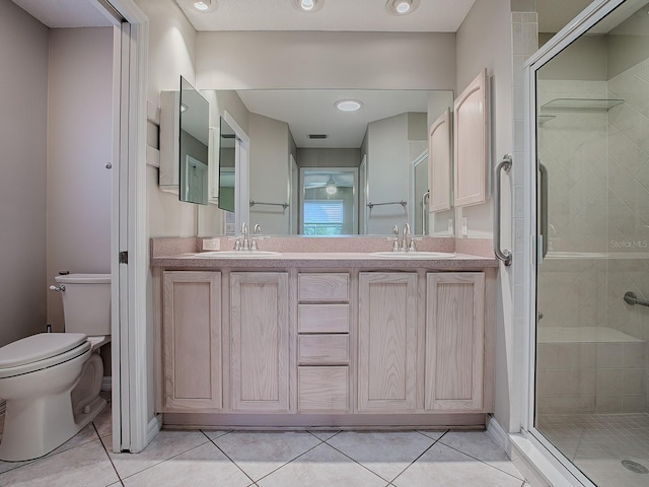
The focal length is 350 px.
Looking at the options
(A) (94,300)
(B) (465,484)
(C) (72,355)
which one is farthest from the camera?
(A) (94,300)

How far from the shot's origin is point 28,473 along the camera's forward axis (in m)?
1.47

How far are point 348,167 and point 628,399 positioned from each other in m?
1.91

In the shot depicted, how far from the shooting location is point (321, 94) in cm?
231

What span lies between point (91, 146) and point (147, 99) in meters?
0.91

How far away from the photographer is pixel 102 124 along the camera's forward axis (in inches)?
89.3

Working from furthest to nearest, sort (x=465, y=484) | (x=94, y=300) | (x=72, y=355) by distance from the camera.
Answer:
(x=94, y=300) → (x=72, y=355) → (x=465, y=484)

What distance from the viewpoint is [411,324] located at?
5.71 feet

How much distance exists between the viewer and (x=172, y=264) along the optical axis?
1708 mm

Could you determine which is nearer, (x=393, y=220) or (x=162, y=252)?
(x=162, y=252)

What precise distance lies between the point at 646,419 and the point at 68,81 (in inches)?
146

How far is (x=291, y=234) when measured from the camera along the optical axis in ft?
7.72

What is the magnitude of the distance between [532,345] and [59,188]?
9.50 ft

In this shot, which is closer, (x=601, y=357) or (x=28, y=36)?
(x=601, y=357)

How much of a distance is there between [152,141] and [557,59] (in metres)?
1.92

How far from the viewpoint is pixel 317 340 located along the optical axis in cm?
175

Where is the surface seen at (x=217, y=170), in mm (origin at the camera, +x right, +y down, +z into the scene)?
(-717, -486, 2346)

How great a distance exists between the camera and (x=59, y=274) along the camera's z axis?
2.28 metres

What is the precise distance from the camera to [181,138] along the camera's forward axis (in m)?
1.86

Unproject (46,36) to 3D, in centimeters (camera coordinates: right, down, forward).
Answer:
(-180, -134, 226)

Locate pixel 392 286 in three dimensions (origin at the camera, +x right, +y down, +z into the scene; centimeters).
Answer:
(34, 21, 174)

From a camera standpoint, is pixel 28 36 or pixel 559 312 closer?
pixel 559 312

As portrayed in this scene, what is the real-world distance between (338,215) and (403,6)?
1.27m
